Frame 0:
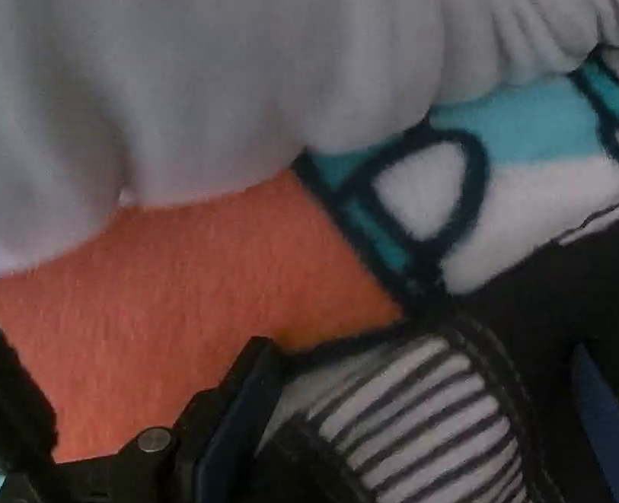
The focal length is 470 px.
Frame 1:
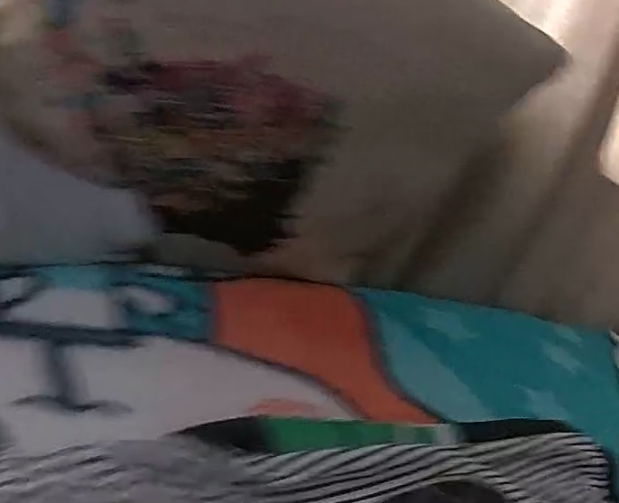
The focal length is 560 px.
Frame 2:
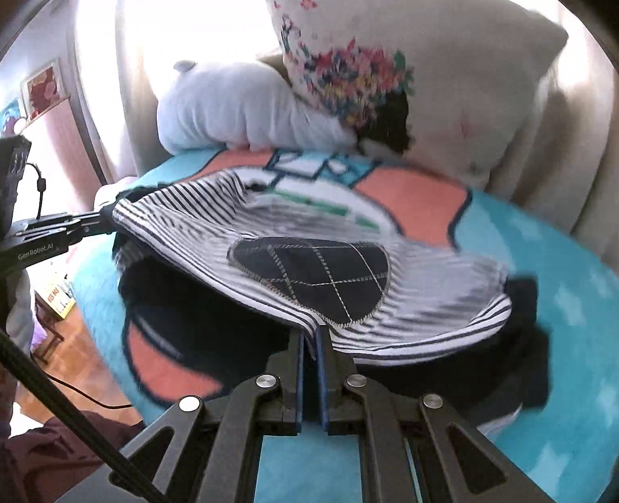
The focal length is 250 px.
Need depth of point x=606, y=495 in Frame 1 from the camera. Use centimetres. About 32cm from the camera.
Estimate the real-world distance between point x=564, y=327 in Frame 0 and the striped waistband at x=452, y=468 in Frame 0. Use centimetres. Just about 4cm.
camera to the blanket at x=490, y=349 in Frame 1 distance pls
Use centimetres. 49cm from the camera.
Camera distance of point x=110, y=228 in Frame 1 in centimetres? Close to 36cm.
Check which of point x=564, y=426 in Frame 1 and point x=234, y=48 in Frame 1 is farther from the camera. I think point x=564, y=426 in Frame 1.
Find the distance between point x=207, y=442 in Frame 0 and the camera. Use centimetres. About 8cm.
